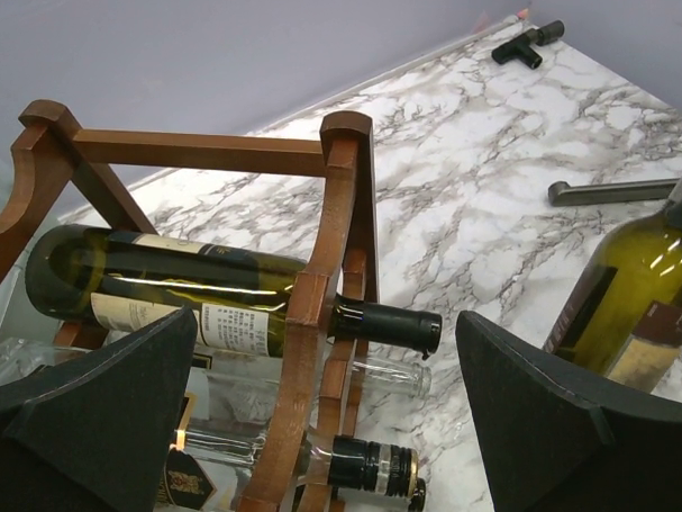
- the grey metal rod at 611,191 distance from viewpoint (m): 0.521
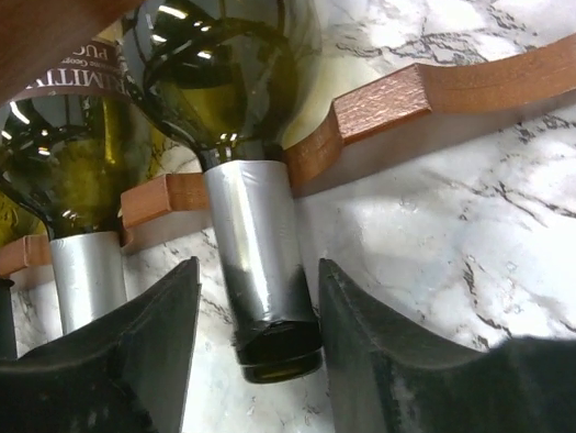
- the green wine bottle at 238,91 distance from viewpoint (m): 0.136
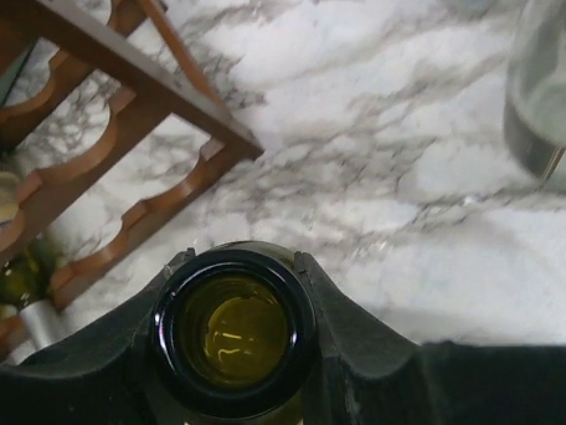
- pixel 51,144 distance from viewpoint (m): 0.534
